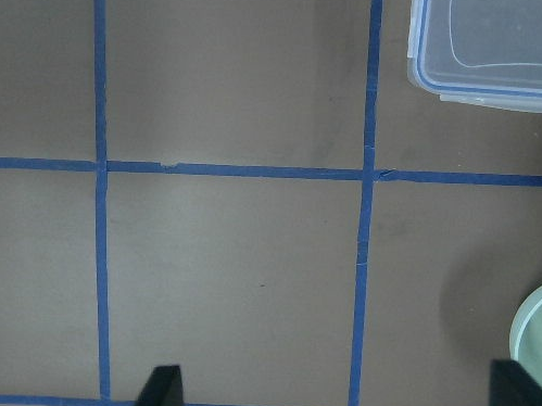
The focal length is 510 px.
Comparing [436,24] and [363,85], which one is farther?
[363,85]

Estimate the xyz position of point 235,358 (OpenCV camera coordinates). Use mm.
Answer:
(-35, 152, 497)

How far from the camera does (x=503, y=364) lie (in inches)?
5.38

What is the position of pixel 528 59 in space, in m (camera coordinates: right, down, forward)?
(0.190, -0.107, 0.363)

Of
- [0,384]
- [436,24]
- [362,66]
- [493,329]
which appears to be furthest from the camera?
[0,384]

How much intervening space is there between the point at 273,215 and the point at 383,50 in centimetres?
17.8

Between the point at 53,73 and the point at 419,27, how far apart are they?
31.9cm

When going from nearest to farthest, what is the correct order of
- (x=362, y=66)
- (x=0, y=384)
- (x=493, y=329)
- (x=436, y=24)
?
(x=436, y=24)
(x=362, y=66)
(x=493, y=329)
(x=0, y=384)

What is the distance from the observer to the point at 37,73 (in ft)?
1.51

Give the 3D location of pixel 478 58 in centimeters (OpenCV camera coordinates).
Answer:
(15.3, -10.7, 36.3)

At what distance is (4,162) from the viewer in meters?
0.48

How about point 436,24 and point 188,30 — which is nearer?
point 436,24

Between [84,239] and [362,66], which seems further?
[84,239]

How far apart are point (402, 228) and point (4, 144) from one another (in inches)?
14.74

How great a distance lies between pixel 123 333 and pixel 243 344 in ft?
0.39

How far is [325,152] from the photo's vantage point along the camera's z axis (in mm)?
457

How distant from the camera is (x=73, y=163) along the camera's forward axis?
473 millimetres

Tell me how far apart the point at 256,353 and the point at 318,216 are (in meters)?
0.15

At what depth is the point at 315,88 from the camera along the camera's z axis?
17.63 inches

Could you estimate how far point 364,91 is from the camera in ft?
1.46

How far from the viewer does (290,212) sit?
0.47m

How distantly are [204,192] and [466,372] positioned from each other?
30.6 cm

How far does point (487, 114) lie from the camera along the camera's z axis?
17.38 inches
